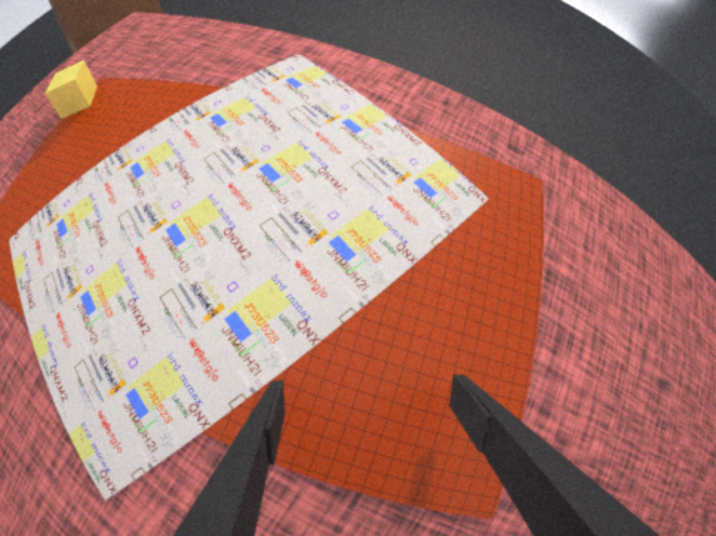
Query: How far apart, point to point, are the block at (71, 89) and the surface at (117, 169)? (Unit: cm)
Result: 12.3 cm
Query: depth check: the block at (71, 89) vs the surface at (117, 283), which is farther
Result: the block at (71, 89)
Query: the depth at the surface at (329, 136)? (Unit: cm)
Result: 22.4 cm
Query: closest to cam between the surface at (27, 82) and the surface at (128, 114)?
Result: the surface at (128, 114)
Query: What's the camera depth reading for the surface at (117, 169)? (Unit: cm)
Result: 19.9 cm
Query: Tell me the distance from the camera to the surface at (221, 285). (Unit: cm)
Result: 17.3 cm
